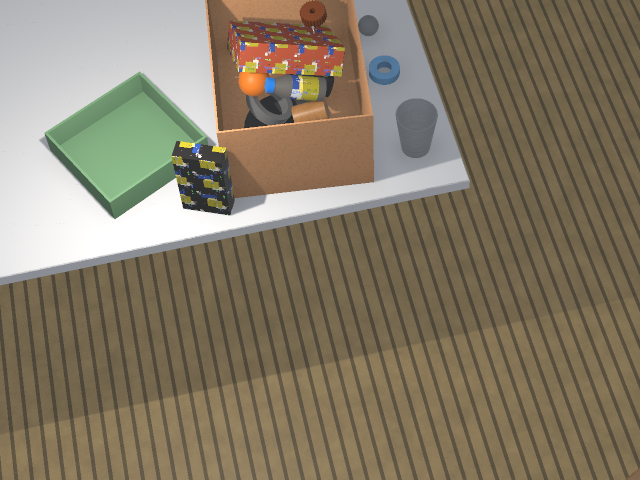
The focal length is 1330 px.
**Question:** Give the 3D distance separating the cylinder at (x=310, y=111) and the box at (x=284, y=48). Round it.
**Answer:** 14 centimetres.

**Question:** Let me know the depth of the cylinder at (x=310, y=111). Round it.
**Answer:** 266 centimetres.

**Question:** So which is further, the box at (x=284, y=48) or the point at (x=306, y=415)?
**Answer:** The point at (x=306, y=415).

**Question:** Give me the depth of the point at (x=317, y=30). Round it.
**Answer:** 276 centimetres.

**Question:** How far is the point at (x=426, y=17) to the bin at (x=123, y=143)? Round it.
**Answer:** 132 centimetres.

